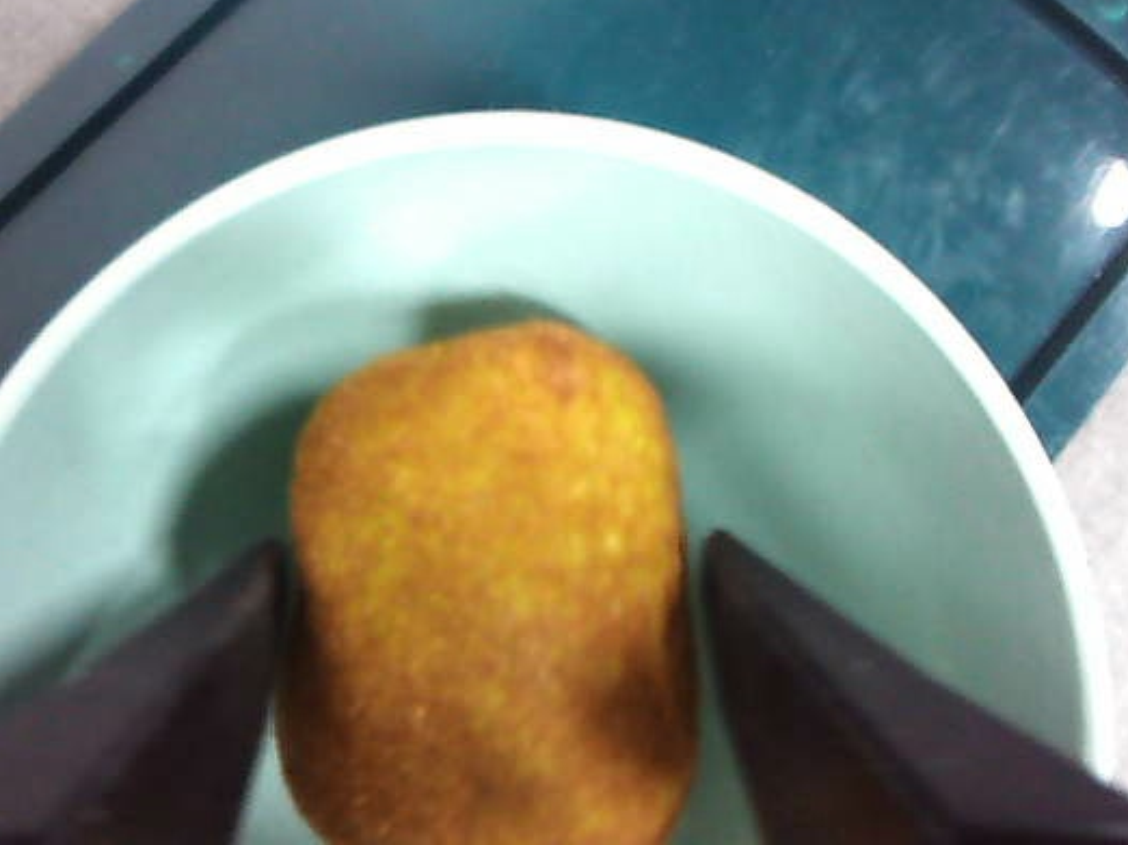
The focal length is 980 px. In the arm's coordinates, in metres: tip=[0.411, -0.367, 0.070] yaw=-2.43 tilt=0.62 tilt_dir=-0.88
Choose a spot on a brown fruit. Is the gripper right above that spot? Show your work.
Brown fruit: pixel (489, 677)
Spot straight below the gripper: (505, 563)
Gap right in the image ≈ -0.003 m
Gap up in the image ≈ -0.012 m
Image right, in the arm's axes = (cos(yaw), sin(yaw)) = (cos(-2.43), sin(-2.43)) = (-0.757, -0.653)
Image up, in the arm's axes = (-sin(yaw), cos(yaw)) = (0.653, -0.757)
Move = gap right * image right + gap up * image up = -0.003 * (-0.757, -0.653) + (-0.012) * (0.653, -0.757) = (-0.006, 0.011) m
Goal = tip + move = (0.411, -0.367) + (-0.006, 0.011) = (0.405, -0.356) m
Distance to move = sqrt((-0.006)^2 + 0.011^2) = 0.013 m
Lined up (within 0.02 m)? 0.013 < 0.02, so yes
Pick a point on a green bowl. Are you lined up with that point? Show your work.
Green bowl: pixel (854, 435)
Spot straight below the gripper: (505, 563)
Gap right in the image ≈ 0.044 m
Gap up in the image ≈ 0.015 m
Image right, in the arm's axes = (cos(yaw), sin(yaw)) = (cos(-2.43), sin(-2.43)) = (-0.757, -0.653)
Image up, in the arm's axes = (-sin(yaw), cos(yaw)) = (0.653, -0.757)
Move = gap right * image right + gap up * image up = 0.044 * (-0.757, -0.653) + 0.015 * (0.653, -0.757) = (-0.024, -0.040) m
Goal = tip + move = (0.411, -0.367) + (-0.024, -0.040) = (0.387, -0.407) m
Distance to move = sqrt((-0.024)^2 + (-0.040)^2) = 0.047 m
Lined up (within 0.02 m)? 0.047 >= 0.02, so no
